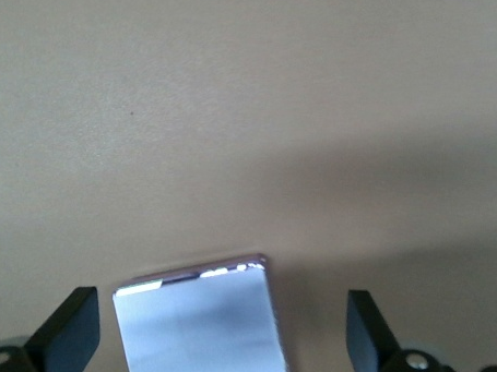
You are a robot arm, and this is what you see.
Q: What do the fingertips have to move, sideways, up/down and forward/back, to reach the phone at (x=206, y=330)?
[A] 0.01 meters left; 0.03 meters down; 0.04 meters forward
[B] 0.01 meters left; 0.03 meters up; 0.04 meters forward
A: A
